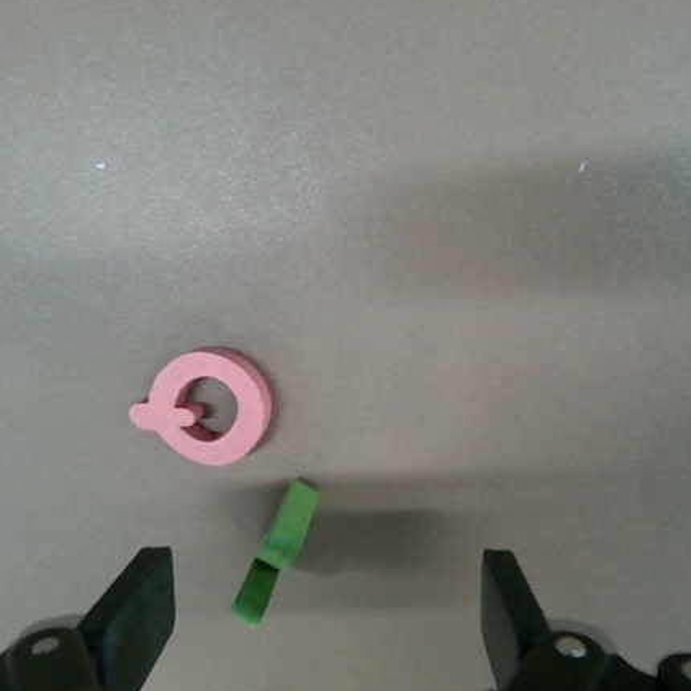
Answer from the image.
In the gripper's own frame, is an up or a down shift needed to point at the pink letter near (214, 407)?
The gripper should go up.
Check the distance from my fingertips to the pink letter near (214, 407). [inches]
Close to 2.3in.
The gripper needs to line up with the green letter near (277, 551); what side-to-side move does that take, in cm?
1.2cm left, roughly.
